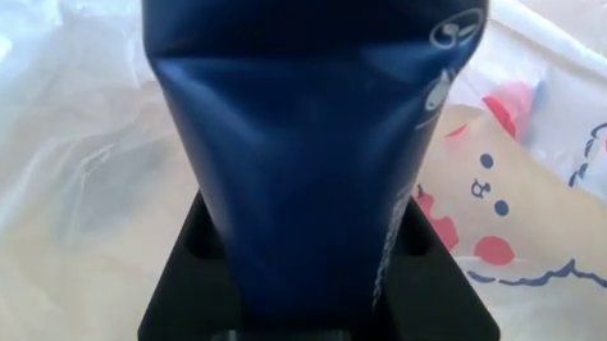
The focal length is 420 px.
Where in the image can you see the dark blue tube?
(316,109)

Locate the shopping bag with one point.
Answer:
[22,136]

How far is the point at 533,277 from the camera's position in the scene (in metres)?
0.203

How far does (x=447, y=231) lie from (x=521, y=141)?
55 millimetres

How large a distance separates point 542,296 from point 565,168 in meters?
0.056

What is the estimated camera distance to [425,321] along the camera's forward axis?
71mm

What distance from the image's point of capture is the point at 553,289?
0.198 meters

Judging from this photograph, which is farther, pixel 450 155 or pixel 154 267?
pixel 450 155

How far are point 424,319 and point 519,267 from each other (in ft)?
0.522

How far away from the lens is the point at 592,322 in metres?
0.184

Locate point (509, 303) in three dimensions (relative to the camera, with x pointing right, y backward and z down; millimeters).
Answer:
(89, -197, 57)

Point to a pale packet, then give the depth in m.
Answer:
(546,224), 0.210 m

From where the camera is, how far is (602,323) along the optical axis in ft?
0.598

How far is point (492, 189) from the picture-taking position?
0.224m

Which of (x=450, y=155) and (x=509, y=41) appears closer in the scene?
(x=509, y=41)

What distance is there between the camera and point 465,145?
0.736 ft

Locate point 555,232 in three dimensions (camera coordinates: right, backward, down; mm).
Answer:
(114, -207, 28)

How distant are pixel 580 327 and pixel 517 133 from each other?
0.084m

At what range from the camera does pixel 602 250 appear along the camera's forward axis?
19.2cm
